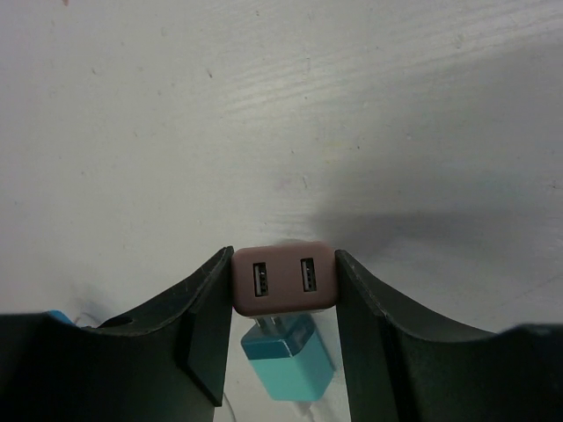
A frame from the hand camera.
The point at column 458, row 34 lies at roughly 13 cm from the camera.
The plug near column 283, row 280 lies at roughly 13 cm from the camera.
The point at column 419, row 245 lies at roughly 16 cm from the camera.
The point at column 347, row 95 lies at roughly 15 cm from the camera.
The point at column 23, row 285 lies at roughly 45 cm from the camera.
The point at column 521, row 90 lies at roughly 12 cm from the camera.
